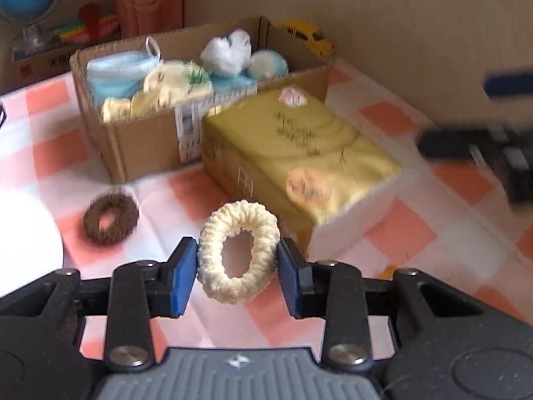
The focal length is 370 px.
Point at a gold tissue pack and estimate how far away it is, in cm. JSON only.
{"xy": [276, 148], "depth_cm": 25.8}
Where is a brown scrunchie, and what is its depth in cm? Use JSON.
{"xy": [118, 204], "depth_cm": 27.5}
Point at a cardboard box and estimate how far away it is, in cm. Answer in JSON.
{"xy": [146, 145], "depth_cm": 29.3}
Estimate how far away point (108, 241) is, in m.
0.26
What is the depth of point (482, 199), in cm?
30.4
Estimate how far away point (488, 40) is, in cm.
30.9
